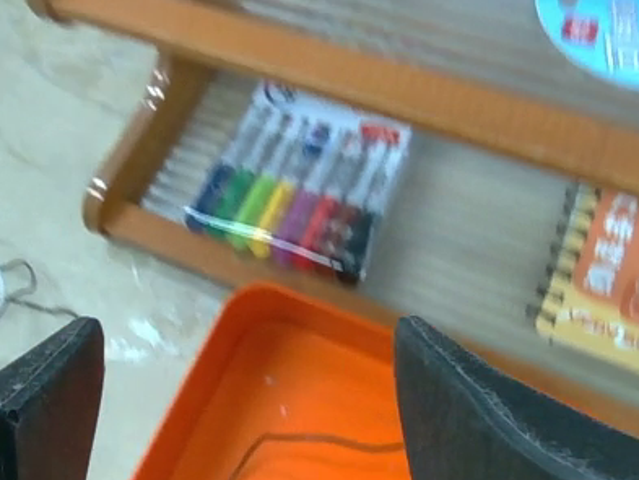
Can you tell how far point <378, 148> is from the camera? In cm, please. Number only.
39.4
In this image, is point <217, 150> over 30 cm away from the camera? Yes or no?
Yes.
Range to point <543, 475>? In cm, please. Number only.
7.4
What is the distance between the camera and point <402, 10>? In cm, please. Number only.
27.8
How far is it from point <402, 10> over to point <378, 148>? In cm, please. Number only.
12.2
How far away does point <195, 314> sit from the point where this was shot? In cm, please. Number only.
39.3
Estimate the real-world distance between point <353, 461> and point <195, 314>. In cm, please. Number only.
11.7
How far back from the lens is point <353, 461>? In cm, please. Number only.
35.3
